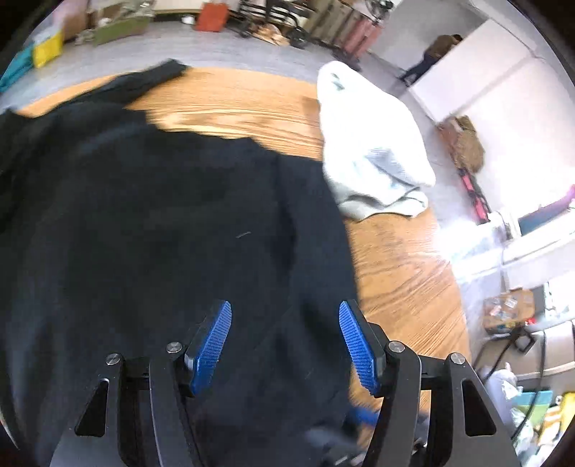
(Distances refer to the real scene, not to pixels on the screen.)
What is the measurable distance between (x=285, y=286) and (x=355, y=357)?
0.139 meters

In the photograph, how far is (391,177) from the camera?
0.979ft

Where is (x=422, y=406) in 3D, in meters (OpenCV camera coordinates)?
(0.222, 0.258, 0.234)

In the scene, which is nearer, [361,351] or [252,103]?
[361,351]

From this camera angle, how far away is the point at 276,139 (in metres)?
0.275

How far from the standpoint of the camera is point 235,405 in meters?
0.160

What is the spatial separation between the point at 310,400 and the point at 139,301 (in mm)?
184

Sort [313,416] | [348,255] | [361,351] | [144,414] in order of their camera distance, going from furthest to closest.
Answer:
1. [348,255]
2. [313,416]
3. [144,414]
4. [361,351]

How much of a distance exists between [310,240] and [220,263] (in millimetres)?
99

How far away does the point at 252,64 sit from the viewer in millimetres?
1031

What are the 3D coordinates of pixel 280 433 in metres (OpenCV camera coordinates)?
(-0.003, 0.181, 0.159)

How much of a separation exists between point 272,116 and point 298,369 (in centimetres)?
32.4

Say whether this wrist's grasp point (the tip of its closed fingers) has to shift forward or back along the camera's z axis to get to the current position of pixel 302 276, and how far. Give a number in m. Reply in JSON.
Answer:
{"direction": "forward", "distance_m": 0.094}

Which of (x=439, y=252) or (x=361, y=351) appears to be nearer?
(x=361, y=351)

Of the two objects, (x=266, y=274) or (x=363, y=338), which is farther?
(x=266, y=274)

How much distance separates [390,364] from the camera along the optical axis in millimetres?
64

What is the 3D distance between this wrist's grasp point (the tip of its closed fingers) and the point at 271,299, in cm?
8.0

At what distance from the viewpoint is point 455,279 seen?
0.360 metres

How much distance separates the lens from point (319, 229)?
0.250m

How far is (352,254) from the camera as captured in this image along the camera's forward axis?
26.0 centimetres

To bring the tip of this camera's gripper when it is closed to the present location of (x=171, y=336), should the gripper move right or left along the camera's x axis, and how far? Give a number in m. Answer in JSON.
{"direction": "left", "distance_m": 0.094}

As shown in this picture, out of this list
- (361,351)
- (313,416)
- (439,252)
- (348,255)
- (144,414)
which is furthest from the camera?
(439,252)

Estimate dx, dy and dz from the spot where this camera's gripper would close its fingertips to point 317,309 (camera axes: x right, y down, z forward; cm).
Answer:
(3.4, 2.9, 8.8)

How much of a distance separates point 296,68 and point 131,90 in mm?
1465

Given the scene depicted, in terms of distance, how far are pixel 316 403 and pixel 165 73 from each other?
0.492 metres

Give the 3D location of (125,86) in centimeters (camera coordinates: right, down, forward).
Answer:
(-23.9, -24.1, 20.4)

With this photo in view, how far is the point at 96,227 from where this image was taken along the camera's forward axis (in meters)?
0.154
